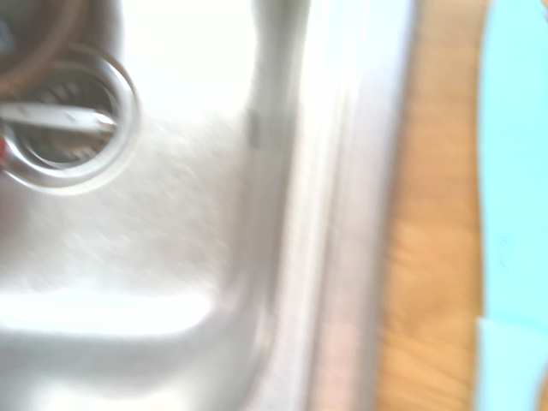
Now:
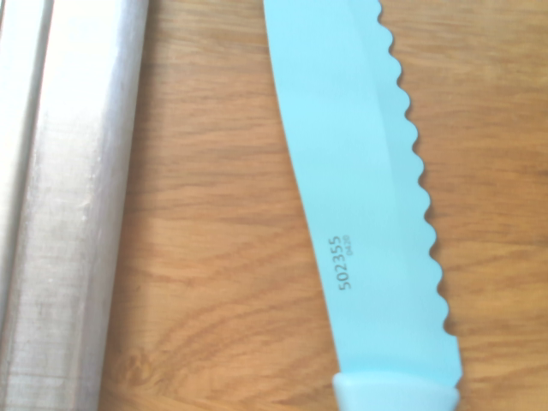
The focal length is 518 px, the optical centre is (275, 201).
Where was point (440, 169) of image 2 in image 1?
out of view
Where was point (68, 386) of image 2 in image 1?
[361, 329]
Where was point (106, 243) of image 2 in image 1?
[379, 236]
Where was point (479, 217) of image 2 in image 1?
out of view
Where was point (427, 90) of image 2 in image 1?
out of view
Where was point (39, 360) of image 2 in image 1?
[343, 312]
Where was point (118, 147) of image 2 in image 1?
[385, 170]
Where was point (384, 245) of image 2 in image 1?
out of view
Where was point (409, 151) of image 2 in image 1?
out of view
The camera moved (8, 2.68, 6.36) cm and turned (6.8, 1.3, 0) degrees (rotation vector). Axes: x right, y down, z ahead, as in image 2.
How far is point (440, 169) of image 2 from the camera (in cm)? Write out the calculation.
Same point in image 1: out of view, so can't triangulate
Estimated depth ≈ 15.0 cm
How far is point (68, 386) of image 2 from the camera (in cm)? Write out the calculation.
Same point in image 1: (361, 329)
Lens distortion: small
Corrected for the turn = (361, 329) rotated by (-6.8, -1.3, 0) degrees = (352, 396)
Shift in x = 352 - 68 = 284 px
Pixels from centre = 352 - 275 = 77 px
Depth = (focal length × move right - pixels from centre × move ahead) / shift = (518 × 8 - 77 × 6.36) / 284 = (4144 - 489.72) / 284 = 3654.28 / 284 = 12.9 cm
